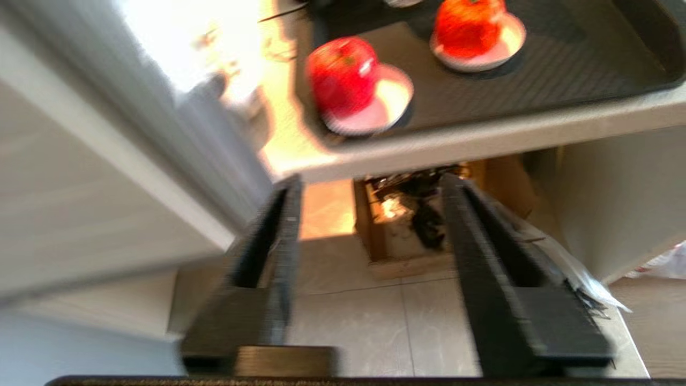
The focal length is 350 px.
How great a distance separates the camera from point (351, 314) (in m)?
1.093

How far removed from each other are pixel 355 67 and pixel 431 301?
0.887 meters

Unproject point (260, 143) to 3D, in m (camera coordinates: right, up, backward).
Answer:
(-0.105, 0.062, -0.430)

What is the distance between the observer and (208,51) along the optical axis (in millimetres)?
388

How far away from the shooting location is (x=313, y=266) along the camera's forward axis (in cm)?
119.4

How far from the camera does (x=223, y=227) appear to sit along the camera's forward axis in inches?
13.68

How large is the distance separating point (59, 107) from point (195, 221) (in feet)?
0.472

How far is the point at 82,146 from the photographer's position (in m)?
0.219

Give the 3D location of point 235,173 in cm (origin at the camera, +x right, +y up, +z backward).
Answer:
(-10.2, 1.8, -31.9)

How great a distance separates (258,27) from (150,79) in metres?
0.367

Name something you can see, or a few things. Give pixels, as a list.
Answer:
- red apple (340,75)
- bumpy orange-red tangerine (468,26)
- dark tray (589,58)

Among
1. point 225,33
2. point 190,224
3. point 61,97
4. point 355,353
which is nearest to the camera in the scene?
point 61,97

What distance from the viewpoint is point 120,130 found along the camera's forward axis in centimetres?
23.1

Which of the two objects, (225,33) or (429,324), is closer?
(225,33)

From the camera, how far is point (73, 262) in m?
0.331

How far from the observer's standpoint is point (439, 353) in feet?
3.288

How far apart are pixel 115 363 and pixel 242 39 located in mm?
855

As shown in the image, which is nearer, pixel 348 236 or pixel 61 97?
pixel 61 97
